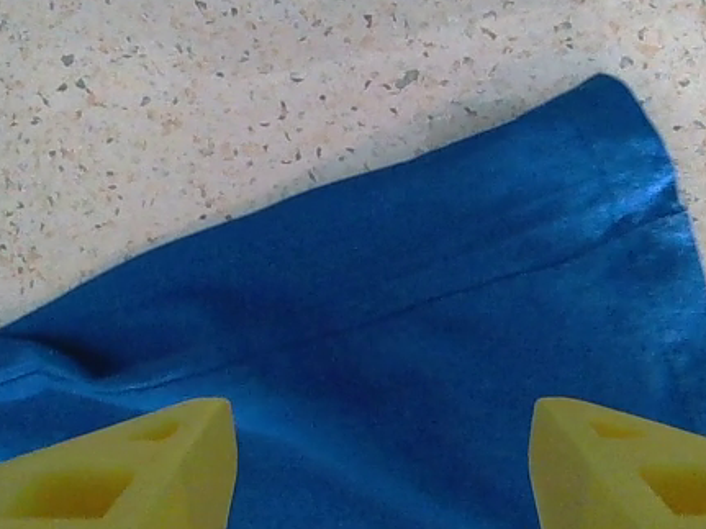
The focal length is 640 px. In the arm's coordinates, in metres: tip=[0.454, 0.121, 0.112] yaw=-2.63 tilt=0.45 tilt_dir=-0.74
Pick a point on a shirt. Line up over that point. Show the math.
Shirt: at (502, 300)
Spot straight below the gripper: (430, 298)
Gap right in the image ≈ 0.021 m
Gap up in the image ≈ 0.000 m
Image right, in the arm's axes = (cos(yaw), sin(yaw)) = (cos(-2.63), sin(-2.63)) = (-0.872, -0.490)
Image up, in the arm's axes = (-sin(yaw), cos(yaw)) = (0.490, -0.872)
Move = gap right × image right + gap up × image up = 0.021 × (-0.872, -0.490) + 0.000 × (0.490, -0.872) = (-0.018, -0.010) m
New position = tip + move = (0.454, 0.121) + (-0.018, -0.010) = (0.436, 0.111) m
Distance to move = √((-0.018)² + (-0.010)²) = 0.021 m
Lined up before moving (within 0.02 m)? 0.021 ≥ 0.02, so no
